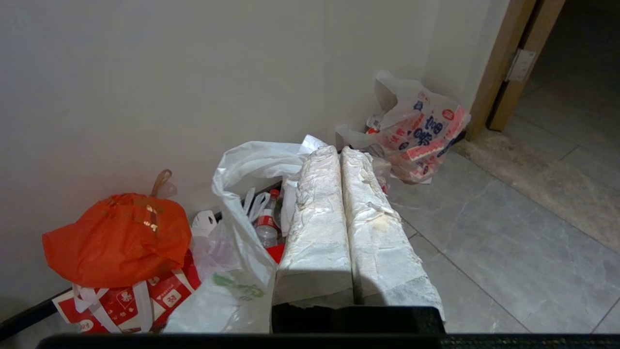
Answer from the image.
Which of these two is further from the camera: point (206, 162), point (89, 176)? Format: JSON
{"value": "point (206, 162)"}
What's the 3D distance the grey marbled hallway floor at (508, 252) to point (481, 171), in cm? Format: JSON
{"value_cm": 31.3}
Who's closer to the camera, point (575, 245) or point (481, 171)? Format: JSON
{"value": "point (575, 245)"}
Judge whether the grey marbled hallway floor at (508, 252) lies more than 63 centimetres away from the camera. Format: JSON
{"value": true}
Depth reading at point (426, 103), in cm? Format: JSON
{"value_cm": 94.2}
